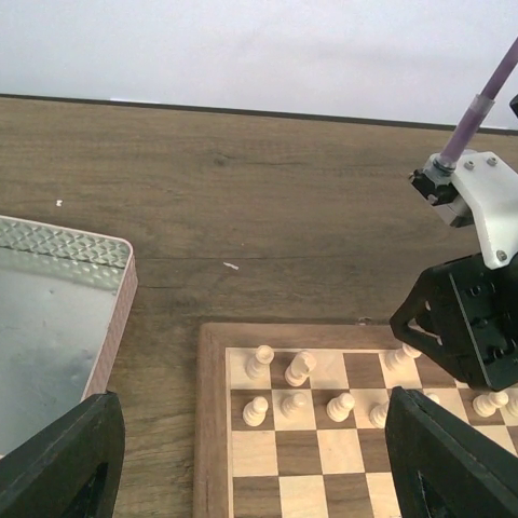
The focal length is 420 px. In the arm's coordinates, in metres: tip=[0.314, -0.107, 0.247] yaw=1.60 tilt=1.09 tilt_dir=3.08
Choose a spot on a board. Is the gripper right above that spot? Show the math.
Board: at (308, 464)
Spot straight below the gripper: below the picture
Error right in the picture ≈ 0.068 m
Error up in the picture ≈ 0.034 m
Picture right, in the arm's axes = (cos(yaw), sin(yaw)) = (cos(1.60), sin(1.60)) = (-0.029, 1.000)
Picture up, in the arm's axes = (-sin(yaw), cos(yaw)) = (-1.000, -0.029)
Move = error right · picture right + error up · picture up = 0.068 · (-0.029, 1.000) + 0.034 · (-1.000, -0.029) = (-0.036, 0.067) m
Goal = tip + move = (0.314, -0.107) + (-0.036, 0.067) = (0.278, -0.040) m
Length of the move = √((-0.036)² + 0.067²) = 0.076 m
Lined up (within 0.02 m)? 0.076 ≥ 0.02, so no
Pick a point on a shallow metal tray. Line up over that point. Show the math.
Shallow metal tray: at (17, 304)
Spot straight below the gripper: below the picture
Error right in the picture ≈ -0.164 m
Error up in the picture ≈ 0.154 m
Picture right, in the arm's axes = (cos(yaw), sin(yaw)) = (cos(1.60), sin(1.60)) = (-0.029, 1.000)
Picture up, in the arm's axes = (-sin(yaw), cos(yaw)) = (-1.000, -0.029)
Move = error right · picture right + error up · picture up = -0.164 · (-0.029, 1.000) + 0.154 · (-1.000, -0.029) = (-0.149, -0.168) m
Goal = tip + move = (0.314, -0.107) + (-0.149, -0.168) = (0.165, -0.275) m
Length of the move = √((-0.149)² + (-0.168)²) = 0.225 m
Lined up to begin with (within 0.02 m)? 0.225 ≥ 0.02, so no
